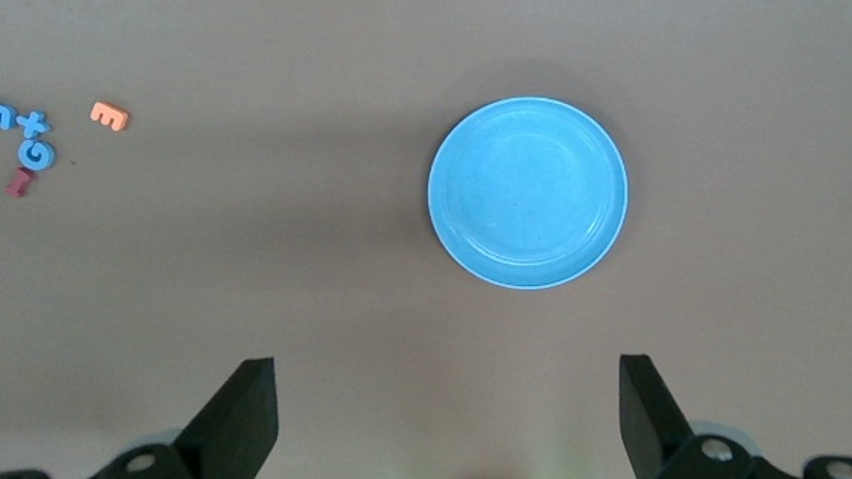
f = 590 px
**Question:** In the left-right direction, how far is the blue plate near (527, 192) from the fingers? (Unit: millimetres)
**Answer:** Right by 56 millimetres

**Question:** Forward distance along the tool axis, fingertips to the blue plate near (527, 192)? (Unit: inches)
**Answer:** 16.9 inches

